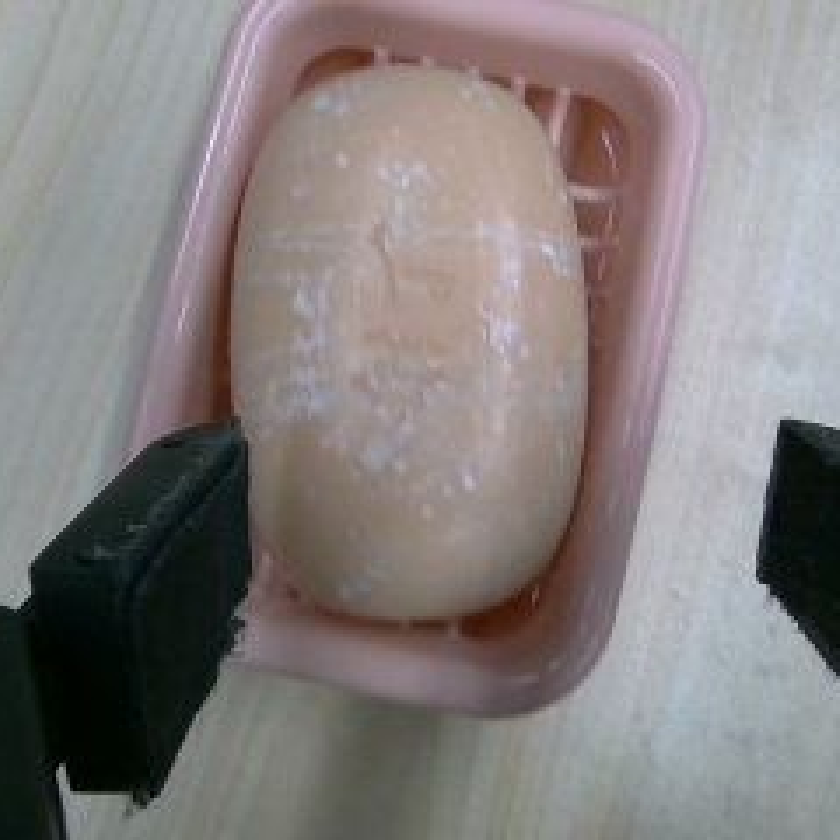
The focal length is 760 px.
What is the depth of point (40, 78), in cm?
16.3
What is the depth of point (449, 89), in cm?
12.3
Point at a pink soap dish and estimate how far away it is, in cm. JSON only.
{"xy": [593, 68], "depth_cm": 13.5}
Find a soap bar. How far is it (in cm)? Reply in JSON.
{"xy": [407, 299], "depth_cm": 11.6}
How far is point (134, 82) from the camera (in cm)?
16.3
